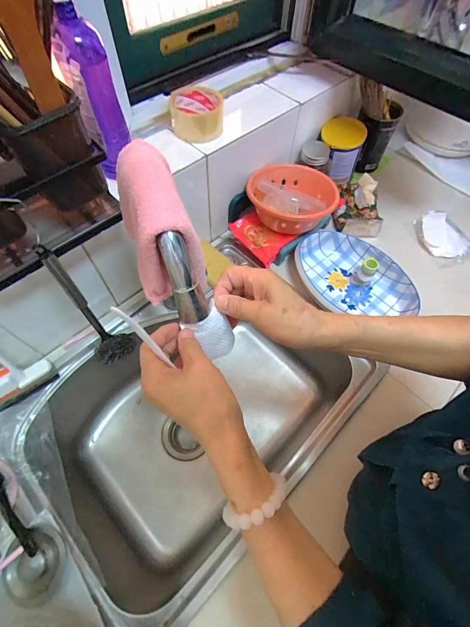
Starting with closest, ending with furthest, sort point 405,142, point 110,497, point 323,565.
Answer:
point 323,565 < point 110,497 < point 405,142

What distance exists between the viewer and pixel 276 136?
629 millimetres

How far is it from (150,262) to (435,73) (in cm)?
55.8

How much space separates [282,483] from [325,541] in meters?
0.250

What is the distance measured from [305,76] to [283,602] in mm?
841

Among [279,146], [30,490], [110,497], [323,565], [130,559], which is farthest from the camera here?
[279,146]

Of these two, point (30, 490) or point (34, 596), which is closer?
point (34, 596)

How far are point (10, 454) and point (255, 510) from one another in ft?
1.442

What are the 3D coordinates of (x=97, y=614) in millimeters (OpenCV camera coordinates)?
(-169, 370, 372)

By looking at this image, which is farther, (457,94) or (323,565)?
(457,94)

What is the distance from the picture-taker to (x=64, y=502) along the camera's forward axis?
0.460m

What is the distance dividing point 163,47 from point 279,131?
25.2cm

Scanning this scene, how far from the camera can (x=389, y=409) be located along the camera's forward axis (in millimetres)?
516

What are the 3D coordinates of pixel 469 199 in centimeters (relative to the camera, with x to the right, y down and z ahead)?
(60.6, -29.4, 78.3)

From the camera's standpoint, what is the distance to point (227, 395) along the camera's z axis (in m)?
0.252

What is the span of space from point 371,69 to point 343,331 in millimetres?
572

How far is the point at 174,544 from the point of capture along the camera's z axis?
56.8 centimetres

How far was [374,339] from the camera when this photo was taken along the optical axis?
300 millimetres

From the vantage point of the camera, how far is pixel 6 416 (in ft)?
1.605

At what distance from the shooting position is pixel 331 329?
289 millimetres

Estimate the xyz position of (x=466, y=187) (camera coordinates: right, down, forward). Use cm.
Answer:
(61.2, -33.3, 80.0)

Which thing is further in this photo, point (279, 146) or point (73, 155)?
point (279, 146)

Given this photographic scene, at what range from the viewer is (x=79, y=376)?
63.4 centimetres
